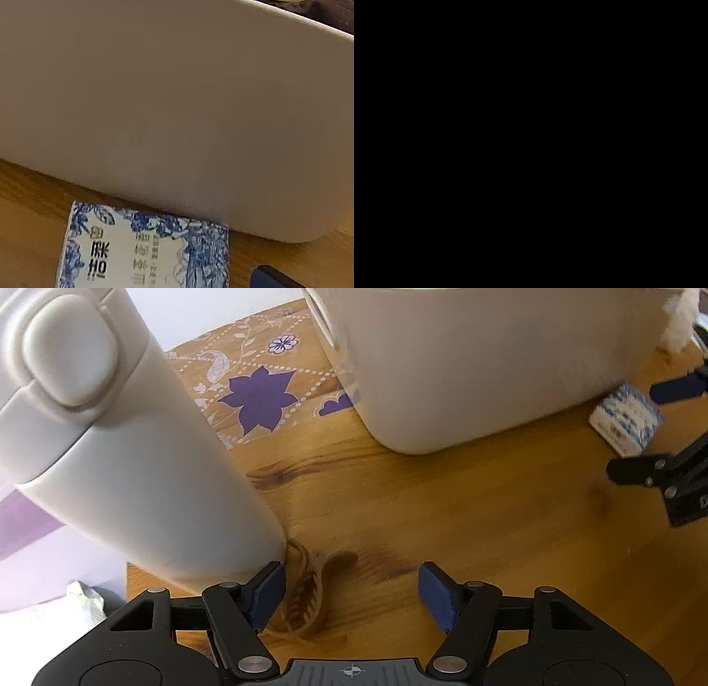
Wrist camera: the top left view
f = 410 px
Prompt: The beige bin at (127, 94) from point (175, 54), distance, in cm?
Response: 2.3 centimeters.

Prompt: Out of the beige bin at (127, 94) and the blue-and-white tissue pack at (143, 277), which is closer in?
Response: The beige bin.

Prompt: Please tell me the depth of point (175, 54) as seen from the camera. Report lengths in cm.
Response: 9.9 centimeters.

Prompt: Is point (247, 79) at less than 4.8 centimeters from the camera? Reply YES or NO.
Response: NO.

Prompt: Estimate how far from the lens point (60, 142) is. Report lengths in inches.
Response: 5.7 inches.

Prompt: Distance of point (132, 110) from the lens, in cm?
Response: 12.1 centimeters.

